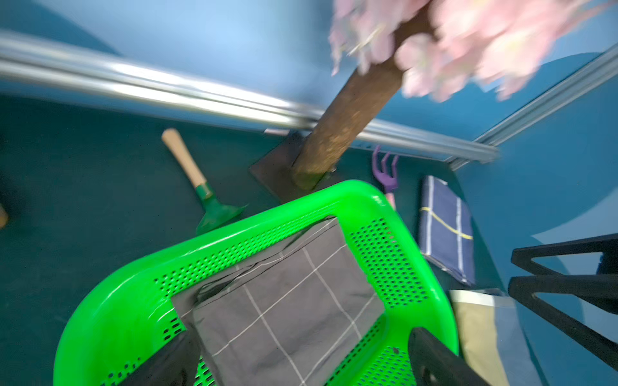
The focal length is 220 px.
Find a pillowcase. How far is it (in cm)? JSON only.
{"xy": [284, 311], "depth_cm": 26.6}
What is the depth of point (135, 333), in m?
0.196
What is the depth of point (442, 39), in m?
0.149
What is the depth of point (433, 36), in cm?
15.7
